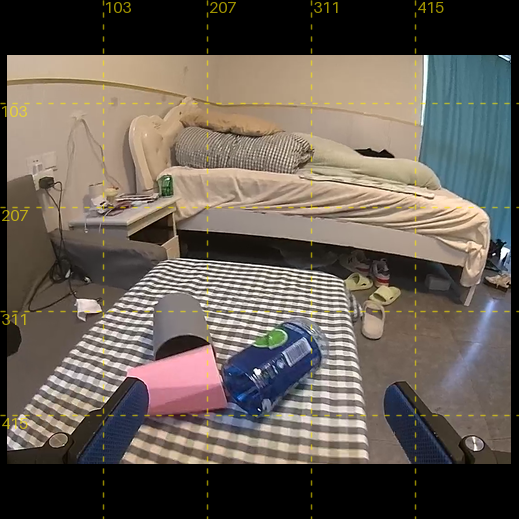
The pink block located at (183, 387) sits 23.8 centimeters from the camera.
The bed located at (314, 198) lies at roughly 145.6 centimeters from the camera.
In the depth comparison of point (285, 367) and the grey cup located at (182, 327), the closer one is point (285, 367).
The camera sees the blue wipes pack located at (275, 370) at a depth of 25.3 centimeters.
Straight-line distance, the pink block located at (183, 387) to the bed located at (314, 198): 134.7 centimeters.
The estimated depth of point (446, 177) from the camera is 250.9 centimeters.
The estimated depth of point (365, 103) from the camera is 244.1 centimeters.
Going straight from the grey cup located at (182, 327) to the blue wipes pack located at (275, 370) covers 11.5 centimeters.
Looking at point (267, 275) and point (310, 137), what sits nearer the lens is point (267, 275).
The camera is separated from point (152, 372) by 24.8 centimeters.
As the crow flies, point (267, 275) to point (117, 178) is 136.4 centimeters.
